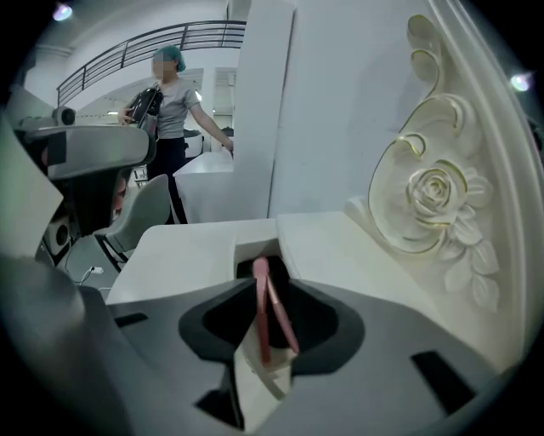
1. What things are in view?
There is a gripper, a thin pink object, a white table, a chair, a person, a railing and an ornate white frame.
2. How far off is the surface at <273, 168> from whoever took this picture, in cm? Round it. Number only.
77
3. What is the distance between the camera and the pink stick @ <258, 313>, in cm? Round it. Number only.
10
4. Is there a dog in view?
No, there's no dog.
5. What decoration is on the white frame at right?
It has a raised rose with leaves and curling scrolls, with touches of gold.
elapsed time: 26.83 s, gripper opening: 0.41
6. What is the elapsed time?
The elapsed time is 26.83 s.
